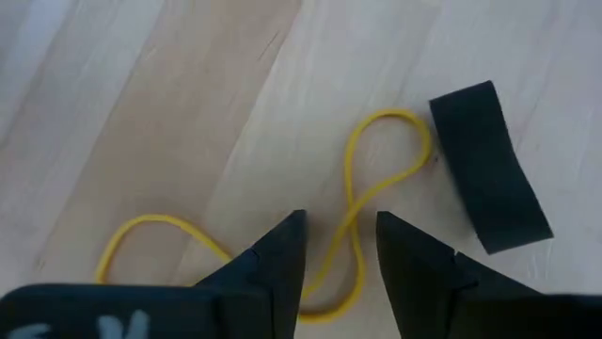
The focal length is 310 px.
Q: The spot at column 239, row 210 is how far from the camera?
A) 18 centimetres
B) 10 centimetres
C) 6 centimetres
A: B) 10 centimetres
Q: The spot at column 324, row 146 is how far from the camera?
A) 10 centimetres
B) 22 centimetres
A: A) 10 centimetres
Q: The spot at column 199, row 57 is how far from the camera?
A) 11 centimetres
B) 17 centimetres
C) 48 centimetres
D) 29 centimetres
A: A) 11 centimetres
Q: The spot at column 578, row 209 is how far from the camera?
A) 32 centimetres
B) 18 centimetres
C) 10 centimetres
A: C) 10 centimetres
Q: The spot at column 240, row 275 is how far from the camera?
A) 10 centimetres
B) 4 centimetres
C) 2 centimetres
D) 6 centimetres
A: D) 6 centimetres
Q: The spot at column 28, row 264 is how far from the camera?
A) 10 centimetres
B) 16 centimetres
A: A) 10 centimetres
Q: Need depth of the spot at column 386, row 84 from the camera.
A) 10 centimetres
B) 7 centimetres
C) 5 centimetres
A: A) 10 centimetres
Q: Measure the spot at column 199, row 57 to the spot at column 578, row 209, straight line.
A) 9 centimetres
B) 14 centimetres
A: B) 14 centimetres
